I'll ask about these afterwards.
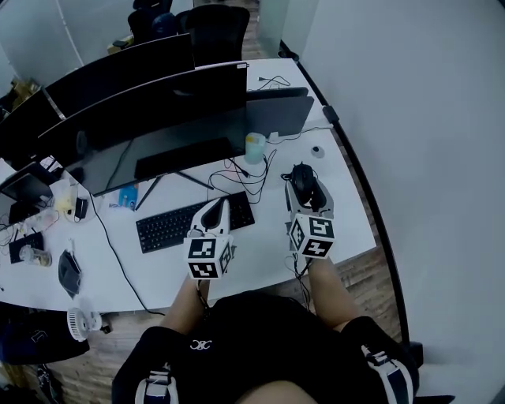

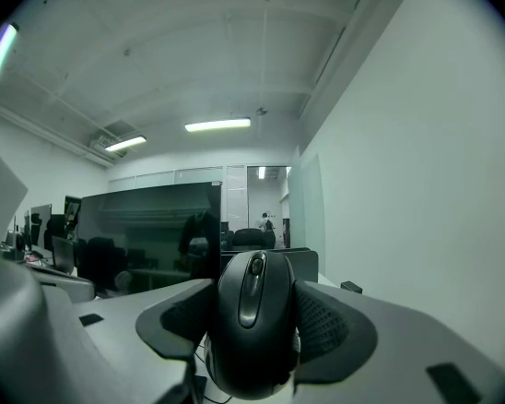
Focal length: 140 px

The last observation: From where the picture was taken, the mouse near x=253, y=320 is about 8 centimetres away.
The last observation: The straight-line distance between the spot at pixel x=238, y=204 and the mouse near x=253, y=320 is 316 centimetres.
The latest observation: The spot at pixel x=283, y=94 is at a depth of 286 centimetres.
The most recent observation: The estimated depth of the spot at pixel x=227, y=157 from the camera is 337 centimetres.
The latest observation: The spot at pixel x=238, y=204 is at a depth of 322 centimetres.
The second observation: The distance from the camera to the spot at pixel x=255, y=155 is 340 centimetres.
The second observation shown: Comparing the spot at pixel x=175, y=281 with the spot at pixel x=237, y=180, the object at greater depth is the spot at pixel x=237, y=180.
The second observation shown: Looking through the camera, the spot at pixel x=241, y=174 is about 332 centimetres away.
